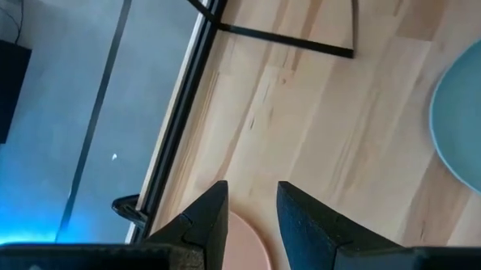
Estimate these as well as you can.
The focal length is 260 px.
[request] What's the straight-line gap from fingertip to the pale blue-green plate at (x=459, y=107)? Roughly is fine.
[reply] 11 inches
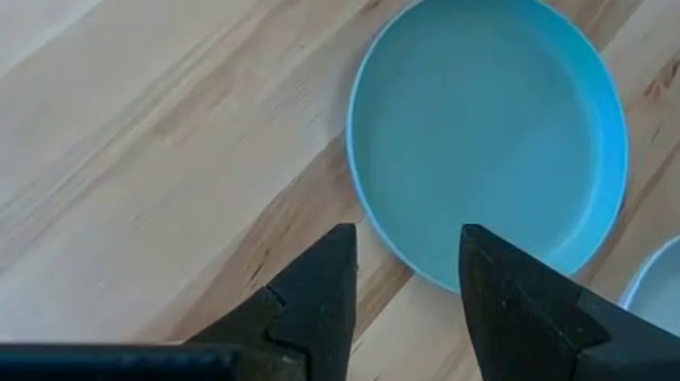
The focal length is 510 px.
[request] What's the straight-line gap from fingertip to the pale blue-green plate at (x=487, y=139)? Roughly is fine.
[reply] 9 inches
